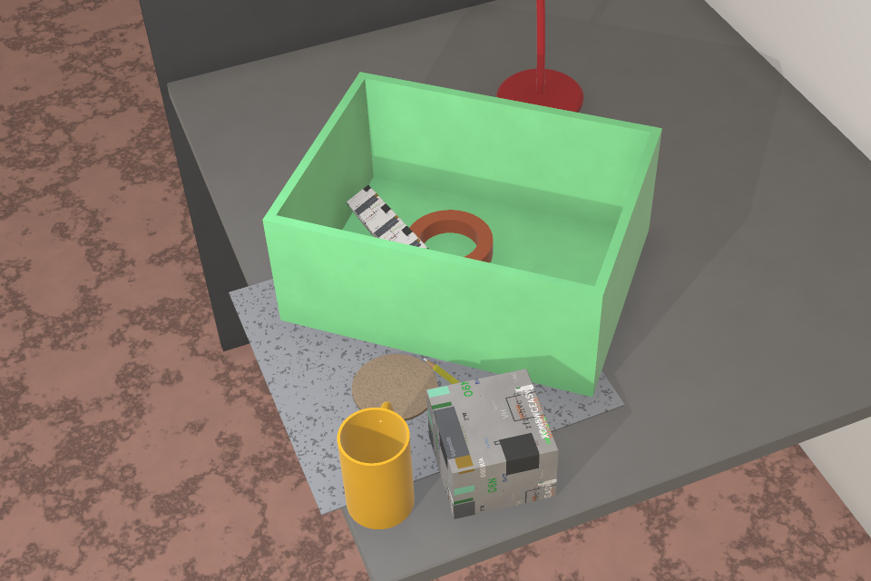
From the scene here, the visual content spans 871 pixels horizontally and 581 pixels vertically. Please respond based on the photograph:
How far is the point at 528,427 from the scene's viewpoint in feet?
4.182

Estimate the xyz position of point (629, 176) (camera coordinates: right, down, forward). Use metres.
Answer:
(0.246, -0.145, 1.537)

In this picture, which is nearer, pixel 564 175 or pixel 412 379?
pixel 412 379

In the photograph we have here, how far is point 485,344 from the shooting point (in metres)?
1.408

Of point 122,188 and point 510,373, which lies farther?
point 122,188

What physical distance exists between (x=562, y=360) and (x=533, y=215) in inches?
11.98

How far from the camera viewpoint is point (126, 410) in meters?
2.222

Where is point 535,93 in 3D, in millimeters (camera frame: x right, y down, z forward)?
(149, -292, 1793)

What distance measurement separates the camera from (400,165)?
166.0cm

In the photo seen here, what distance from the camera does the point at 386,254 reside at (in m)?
1.358

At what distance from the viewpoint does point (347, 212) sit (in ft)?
5.318

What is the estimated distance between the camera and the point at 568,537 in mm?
2005

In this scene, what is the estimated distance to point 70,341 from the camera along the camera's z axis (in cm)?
234.6

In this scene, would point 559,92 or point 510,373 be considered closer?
point 510,373

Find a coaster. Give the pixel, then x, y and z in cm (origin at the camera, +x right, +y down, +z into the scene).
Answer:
[395, 384], at (-4.8, 11.1, 142.7)

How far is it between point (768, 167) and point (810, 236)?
0.144 metres

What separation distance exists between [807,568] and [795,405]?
666 millimetres

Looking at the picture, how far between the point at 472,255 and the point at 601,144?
21.5 cm
